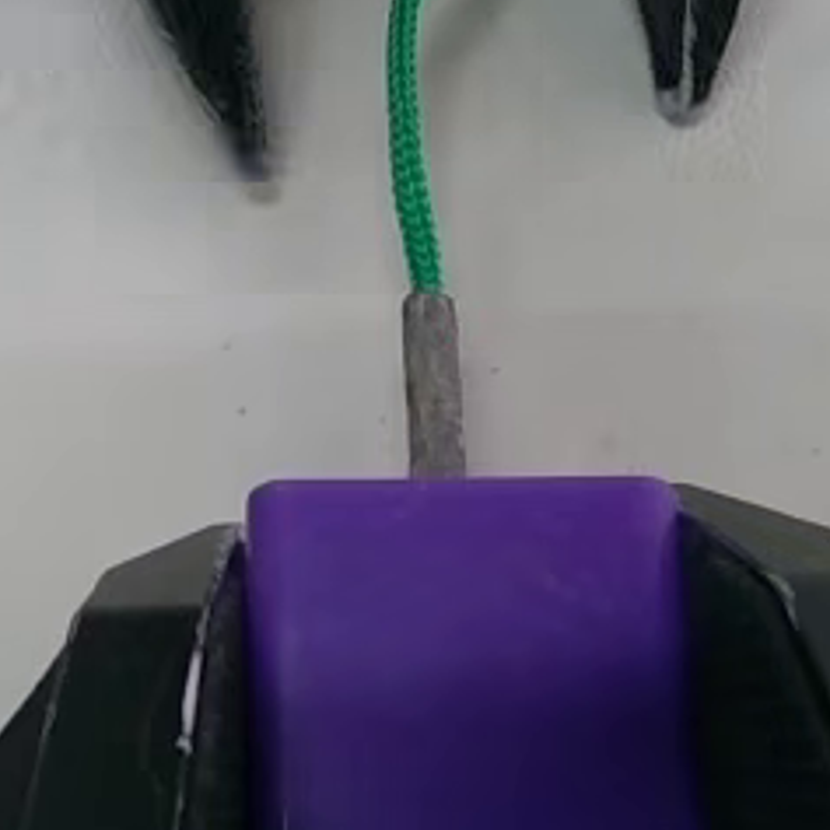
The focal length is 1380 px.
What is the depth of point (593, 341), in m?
0.12
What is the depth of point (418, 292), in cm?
12.1
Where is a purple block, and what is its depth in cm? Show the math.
Position in the image: (481, 705)
Edges: (252, 712), (686, 701)
Size in the image = √((686 − 252)² + (712 − 701)²) = 434 px
Actual size ≈ 2.6 cm
Distance = focal length × actual size / size in the image = 1380 × 2.6 / 434 = 8.3 cm
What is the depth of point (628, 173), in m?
0.13
